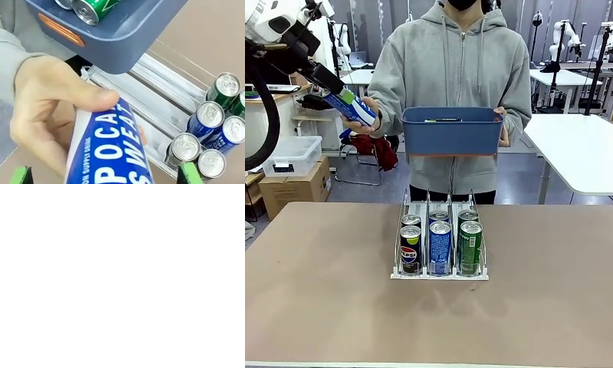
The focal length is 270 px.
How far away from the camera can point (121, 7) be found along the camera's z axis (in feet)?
1.406

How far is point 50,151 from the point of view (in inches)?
8.85

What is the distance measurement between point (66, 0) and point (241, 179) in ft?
1.701

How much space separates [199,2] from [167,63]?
0.249m

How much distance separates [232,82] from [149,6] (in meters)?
0.222

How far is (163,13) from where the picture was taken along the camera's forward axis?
1.160 ft

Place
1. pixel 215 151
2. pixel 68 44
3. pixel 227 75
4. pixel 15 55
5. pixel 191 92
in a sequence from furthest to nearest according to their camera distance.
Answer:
pixel 191 92, pixel 227 75, pixel 215 151, pixel 68 44, pixel 15 55

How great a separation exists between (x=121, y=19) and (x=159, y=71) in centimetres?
27.3

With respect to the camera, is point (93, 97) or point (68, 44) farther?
point (68, 44)

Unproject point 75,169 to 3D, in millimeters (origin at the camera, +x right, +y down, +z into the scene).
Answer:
(-25, 42, 141)

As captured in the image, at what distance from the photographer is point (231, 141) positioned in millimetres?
453

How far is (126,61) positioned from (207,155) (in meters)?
0.237

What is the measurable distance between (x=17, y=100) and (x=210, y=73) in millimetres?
542

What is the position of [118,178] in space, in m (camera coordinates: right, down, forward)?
(-0.001, 0.040, 0.123)

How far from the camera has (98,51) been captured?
334 millimetres

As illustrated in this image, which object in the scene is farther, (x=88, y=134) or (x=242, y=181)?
(x=242, y=181)

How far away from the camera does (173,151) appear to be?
468mm

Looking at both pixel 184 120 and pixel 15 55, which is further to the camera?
pixel 184 120

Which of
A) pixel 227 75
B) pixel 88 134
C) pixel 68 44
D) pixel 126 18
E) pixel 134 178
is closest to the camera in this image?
pixel 134 178

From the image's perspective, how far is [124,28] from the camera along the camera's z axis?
0.411 metres

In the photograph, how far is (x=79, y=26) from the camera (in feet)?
1.329

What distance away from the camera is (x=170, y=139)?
0.596 m

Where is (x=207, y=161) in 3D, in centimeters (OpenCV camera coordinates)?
(15.1, 12.1, 45.4)
